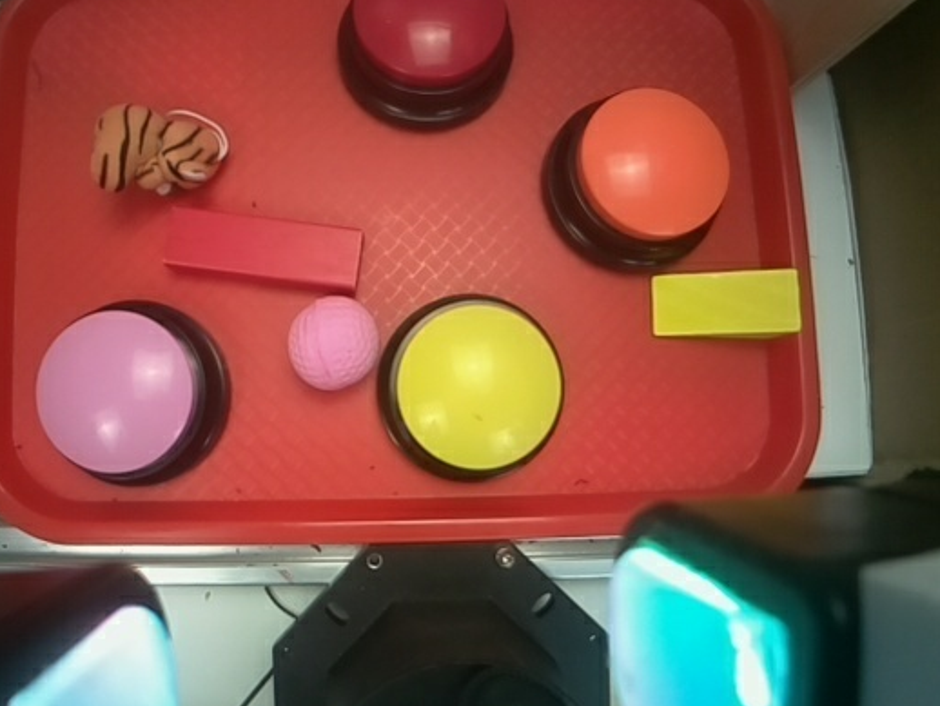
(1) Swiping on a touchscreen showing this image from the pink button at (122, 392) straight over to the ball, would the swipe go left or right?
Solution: Right.
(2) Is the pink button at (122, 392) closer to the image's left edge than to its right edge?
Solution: Yes.
